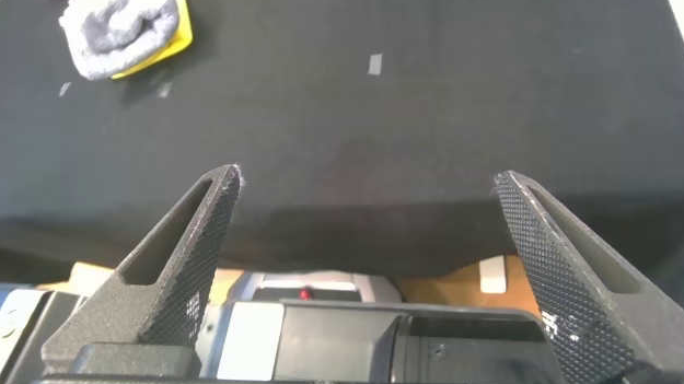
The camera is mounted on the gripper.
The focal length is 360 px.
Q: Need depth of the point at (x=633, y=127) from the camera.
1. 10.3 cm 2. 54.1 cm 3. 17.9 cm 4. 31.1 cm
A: 4.
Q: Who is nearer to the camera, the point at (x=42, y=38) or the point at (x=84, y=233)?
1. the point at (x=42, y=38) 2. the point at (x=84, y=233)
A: 2.
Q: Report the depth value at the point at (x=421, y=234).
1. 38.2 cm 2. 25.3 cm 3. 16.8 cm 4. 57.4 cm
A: 1.
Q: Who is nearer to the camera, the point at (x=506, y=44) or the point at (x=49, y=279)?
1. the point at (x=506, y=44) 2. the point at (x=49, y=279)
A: 1.
